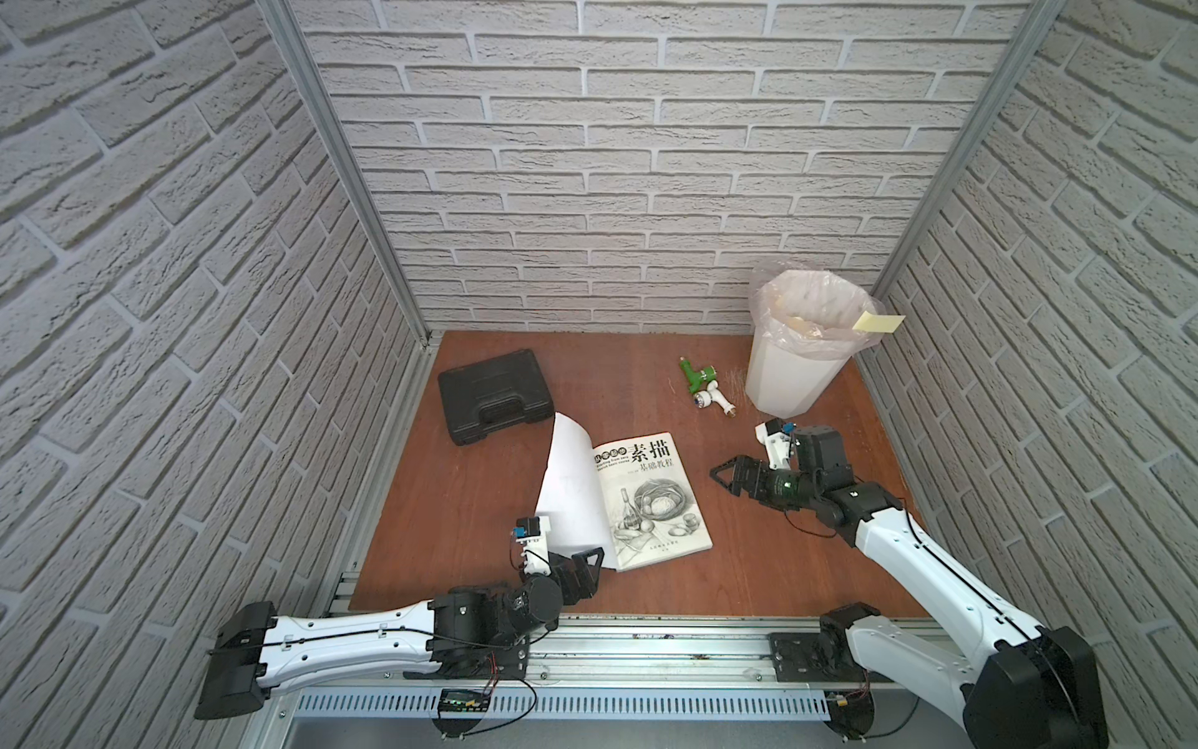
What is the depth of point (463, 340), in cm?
122.4
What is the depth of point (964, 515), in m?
0.872
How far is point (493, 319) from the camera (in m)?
1.225
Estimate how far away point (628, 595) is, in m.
0.826
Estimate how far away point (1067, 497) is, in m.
0.672
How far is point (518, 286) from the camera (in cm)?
114.5
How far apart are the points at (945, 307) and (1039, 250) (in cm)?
21.6
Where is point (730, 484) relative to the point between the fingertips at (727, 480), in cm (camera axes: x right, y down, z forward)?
-1.7, -1.4, -9.1
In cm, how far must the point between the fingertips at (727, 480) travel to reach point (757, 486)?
11.0
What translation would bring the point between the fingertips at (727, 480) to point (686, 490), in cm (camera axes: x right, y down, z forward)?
-6.0, 4.1, 9.9
